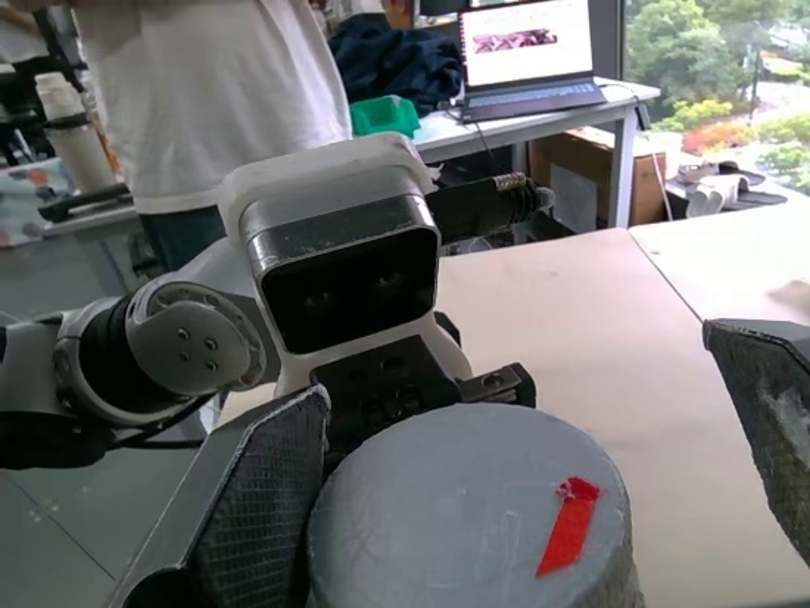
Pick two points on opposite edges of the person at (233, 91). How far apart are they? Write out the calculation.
Real size: about 38.7 cm
Edges: (111, 138), (330, 55)
Apparent size = sqrt((330 - 111)^2 + (138 - 55)^2) = 234 px
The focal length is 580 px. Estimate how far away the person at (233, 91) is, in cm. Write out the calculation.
Distance = focal length * real size / apparent size = 580 * 38.7 / 234 = 95.9 cm
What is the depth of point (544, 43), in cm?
139.5
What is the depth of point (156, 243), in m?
0.973
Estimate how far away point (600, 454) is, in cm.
9.0
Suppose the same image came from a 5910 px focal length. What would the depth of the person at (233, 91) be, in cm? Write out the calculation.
Distance = focal length * real size / apparent size = 5910 * 38.7 / 234 = 977.4 cm
